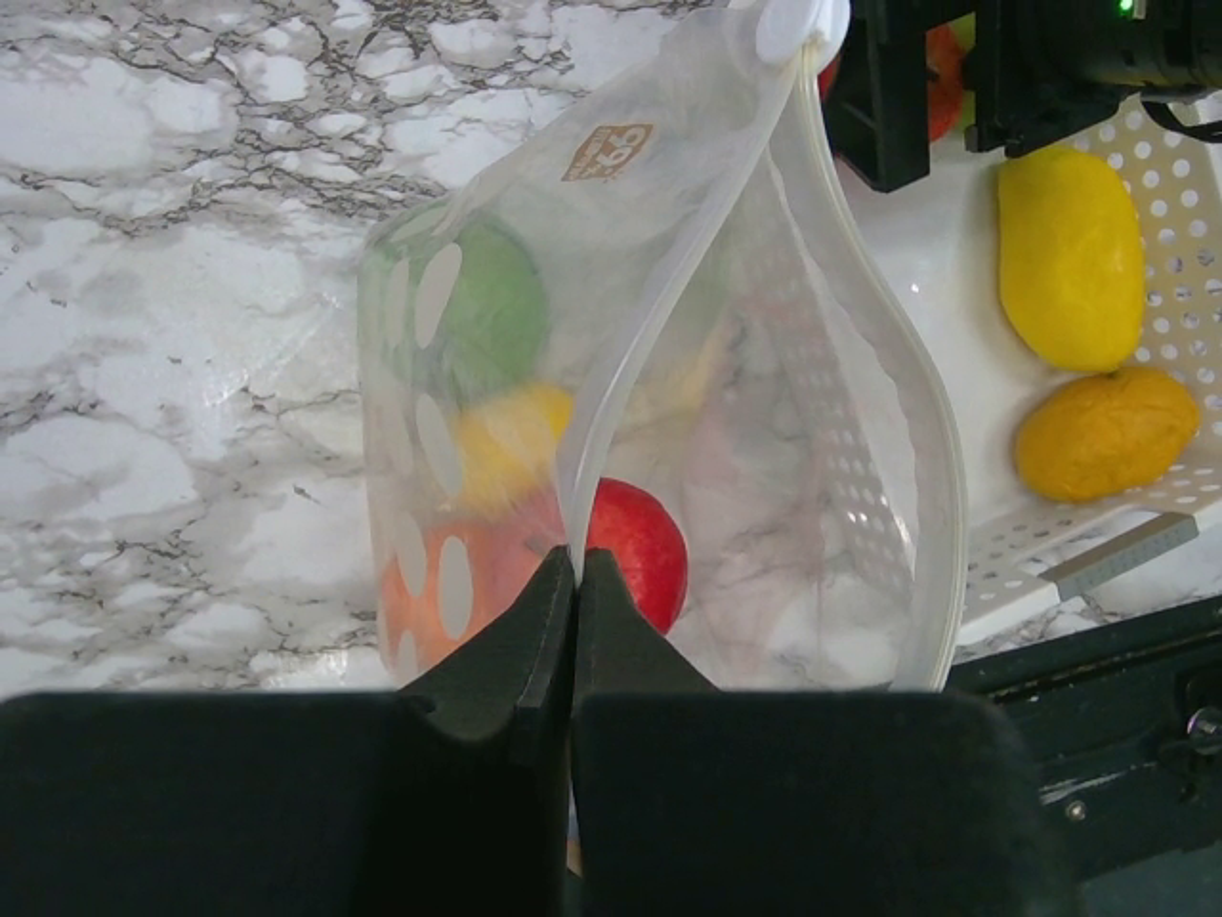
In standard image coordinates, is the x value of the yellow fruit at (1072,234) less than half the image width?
no
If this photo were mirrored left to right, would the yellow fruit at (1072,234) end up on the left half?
yes
